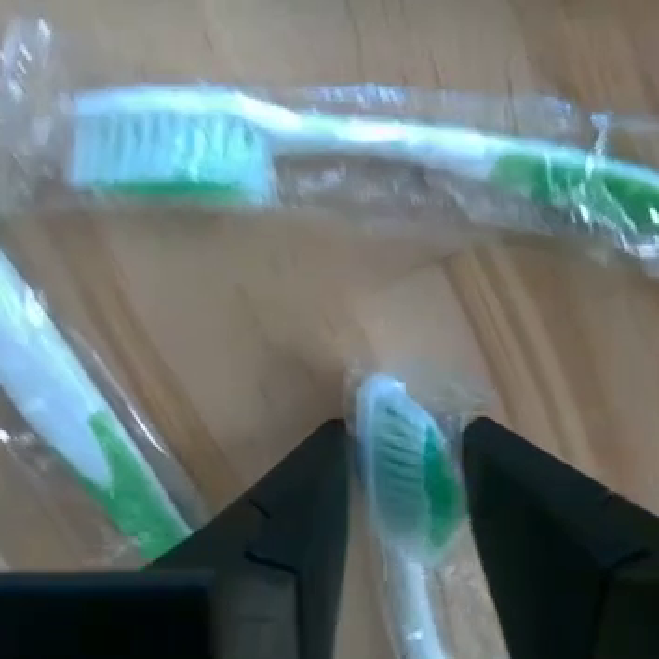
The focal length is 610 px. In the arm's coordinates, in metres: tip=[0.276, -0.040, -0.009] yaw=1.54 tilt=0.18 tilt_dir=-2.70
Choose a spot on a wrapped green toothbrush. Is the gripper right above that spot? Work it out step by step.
Wrapped green toothbrush: pixel (395, 466)
Where the gripper would land: (416, 436)
Offset right in the image ≈ -0.004 m
Offset up in the image ≈ -0.002 m
Image right, in the arm's axes = (cos(yaw), sin(yaw)) = (cos(1.54), sin(1.54)) = (0.031, 1.000)
Image up, in the arm's axes = (-sin(yaw), cos(yaw)) = (-1.000, 0.031)
Move = offset right * image right + offset up * image up = -0.004 * (0.031, 1.000) + (-0.002) * (-1.000, 0.031) = (0.002, -0.004) m
Goal = tip + move = (0.276, -0.040) + (0.002, -0.004) = (0.278, -0.044) m
Length of the move = sqrt(0.002^2 + (-0.004)^2) = 0.004 m
Lined up (within 0.02 m)? 0.004 < 0.02, so yes
